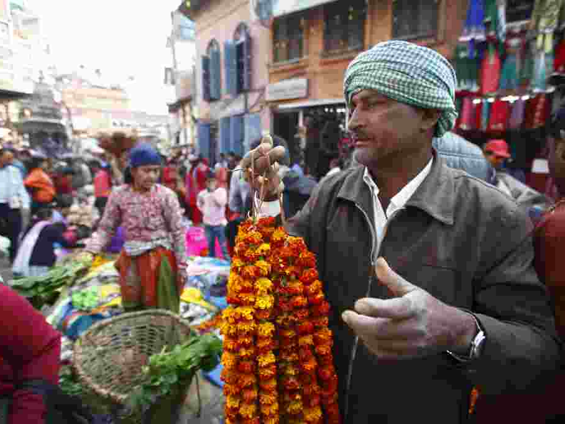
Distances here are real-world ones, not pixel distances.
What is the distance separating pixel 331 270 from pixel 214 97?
15.7 meters

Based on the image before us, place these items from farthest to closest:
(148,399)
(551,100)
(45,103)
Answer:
(45,103), (551,100), (148,399)

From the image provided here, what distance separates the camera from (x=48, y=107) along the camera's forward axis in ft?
56.9

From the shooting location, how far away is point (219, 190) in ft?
21.6

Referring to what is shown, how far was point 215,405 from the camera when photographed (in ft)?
10.3

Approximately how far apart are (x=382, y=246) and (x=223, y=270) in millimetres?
4669

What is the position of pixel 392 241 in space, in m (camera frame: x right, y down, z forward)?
(0.41, 0.11, 1.29)

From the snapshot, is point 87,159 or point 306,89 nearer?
point 306,89

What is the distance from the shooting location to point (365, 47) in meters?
9.71

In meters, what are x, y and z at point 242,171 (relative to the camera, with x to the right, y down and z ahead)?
(-0.16, -0.16, 1.38)

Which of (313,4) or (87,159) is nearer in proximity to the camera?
(313,4)

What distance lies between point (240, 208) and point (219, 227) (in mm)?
1822

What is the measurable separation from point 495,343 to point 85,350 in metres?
2.95

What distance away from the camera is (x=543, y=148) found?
6.46 meters

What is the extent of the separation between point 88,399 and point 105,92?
159 ft

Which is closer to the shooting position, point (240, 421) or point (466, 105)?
point (240, 421)

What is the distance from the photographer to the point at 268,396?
3.97 ft

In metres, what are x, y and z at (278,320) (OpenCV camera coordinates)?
(-0.02, 0.40, 1.27)

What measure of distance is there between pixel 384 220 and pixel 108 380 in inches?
108

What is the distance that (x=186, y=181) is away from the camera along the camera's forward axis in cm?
1059

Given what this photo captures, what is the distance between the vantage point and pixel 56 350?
1482mm

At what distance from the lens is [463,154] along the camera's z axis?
2576mm

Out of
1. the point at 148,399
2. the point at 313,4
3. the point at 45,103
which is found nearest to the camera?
the point at 148,399
